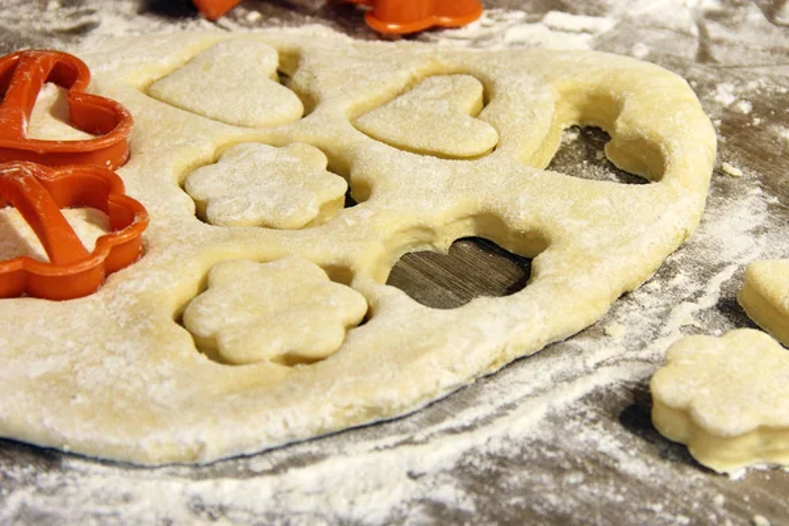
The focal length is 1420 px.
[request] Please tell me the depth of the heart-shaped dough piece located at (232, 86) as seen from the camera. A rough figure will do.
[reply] 51 centimetres.
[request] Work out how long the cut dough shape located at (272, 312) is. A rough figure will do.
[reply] 5 centimetres.
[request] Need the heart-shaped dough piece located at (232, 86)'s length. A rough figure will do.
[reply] 5 centimetres.
